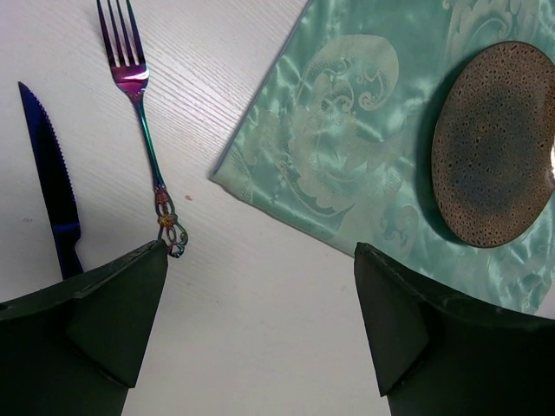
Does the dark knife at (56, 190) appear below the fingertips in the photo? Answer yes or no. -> No.
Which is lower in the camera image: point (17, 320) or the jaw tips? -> Point (17, 320).
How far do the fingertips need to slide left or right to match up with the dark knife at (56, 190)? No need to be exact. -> 157 mm left.
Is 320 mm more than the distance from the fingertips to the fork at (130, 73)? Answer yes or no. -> Yes.
